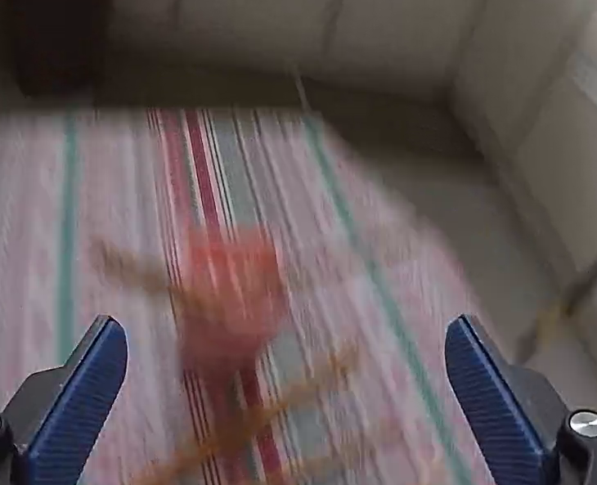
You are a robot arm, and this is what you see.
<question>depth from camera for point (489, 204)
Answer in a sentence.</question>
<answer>The depth of point (489, 204) is 115.6 centimeters.</answer>
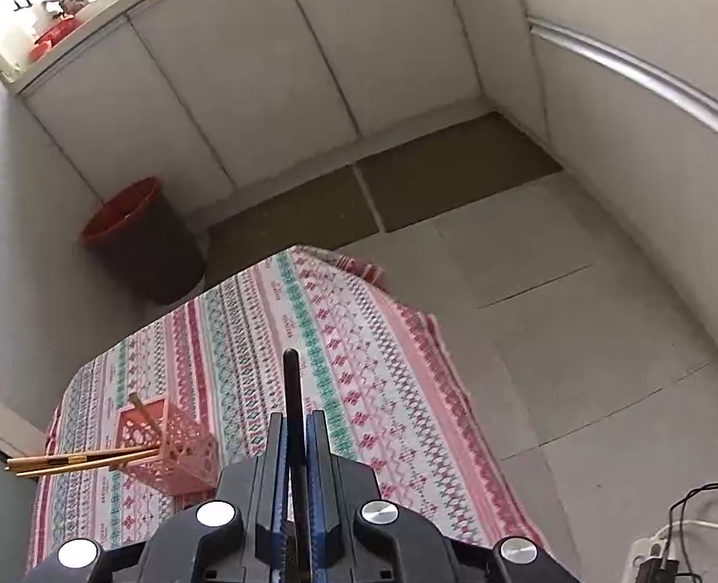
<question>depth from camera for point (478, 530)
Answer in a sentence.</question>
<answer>The depth of point (478, 530) is 32.3 centimeters.</answer>
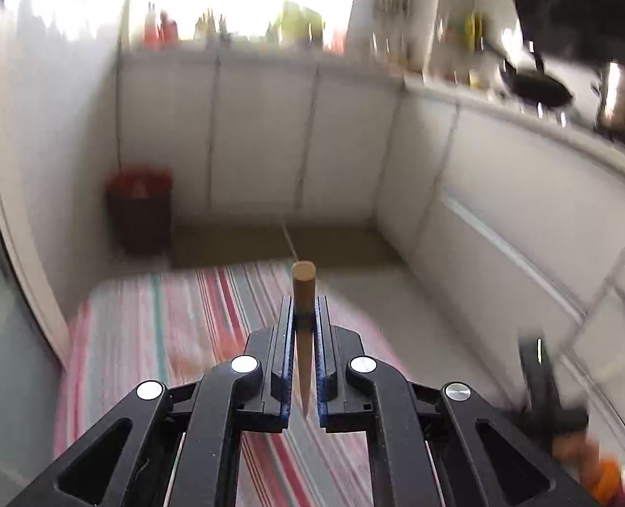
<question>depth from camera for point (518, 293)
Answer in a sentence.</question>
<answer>The depth of point (518, 293) is 72.9 centimeters.</answer>
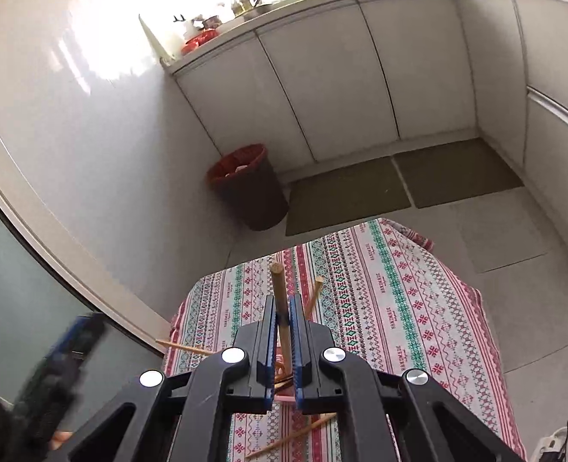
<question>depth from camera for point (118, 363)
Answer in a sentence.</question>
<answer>The depth of point (118, 363) is 40.3 centimeters.</answer>
